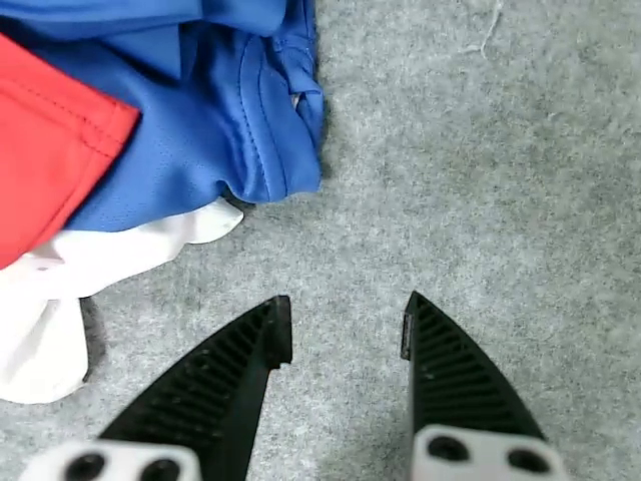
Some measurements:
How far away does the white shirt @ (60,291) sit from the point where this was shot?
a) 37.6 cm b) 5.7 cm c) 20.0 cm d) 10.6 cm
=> c) 20.0 cm
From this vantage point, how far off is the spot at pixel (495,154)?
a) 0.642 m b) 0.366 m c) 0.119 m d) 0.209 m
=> d) 0.209 m
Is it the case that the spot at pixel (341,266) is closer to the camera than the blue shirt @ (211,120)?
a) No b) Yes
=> a) No
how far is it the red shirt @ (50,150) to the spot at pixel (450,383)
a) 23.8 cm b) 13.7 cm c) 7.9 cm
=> b) 13.7 cm
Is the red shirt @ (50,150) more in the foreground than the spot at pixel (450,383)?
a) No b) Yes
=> a) No
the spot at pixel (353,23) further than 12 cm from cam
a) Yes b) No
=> a) Yes
